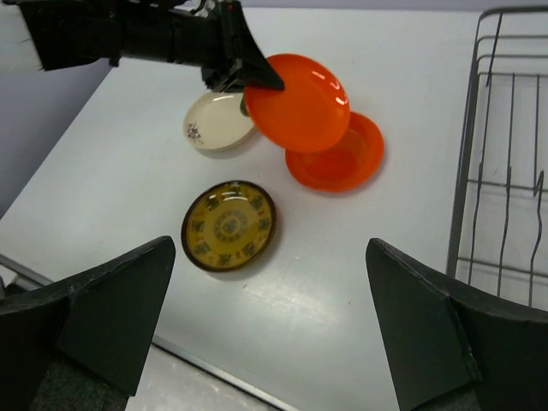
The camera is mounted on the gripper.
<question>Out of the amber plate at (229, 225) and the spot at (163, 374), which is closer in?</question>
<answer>spot at (163, 374)</answer>
